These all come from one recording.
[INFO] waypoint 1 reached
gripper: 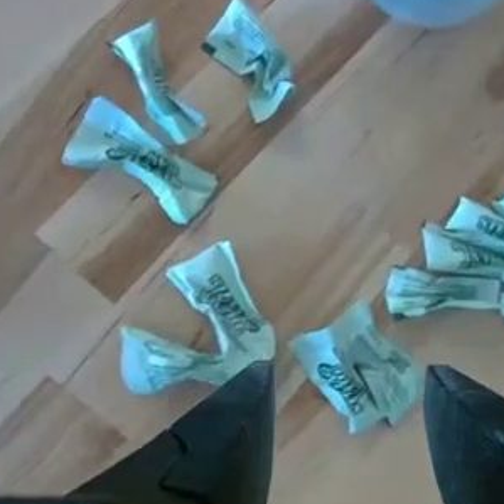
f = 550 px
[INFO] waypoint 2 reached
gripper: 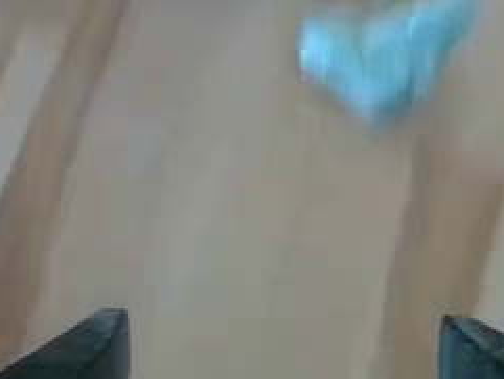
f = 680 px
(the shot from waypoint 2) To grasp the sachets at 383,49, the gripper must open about 1.0 inches.
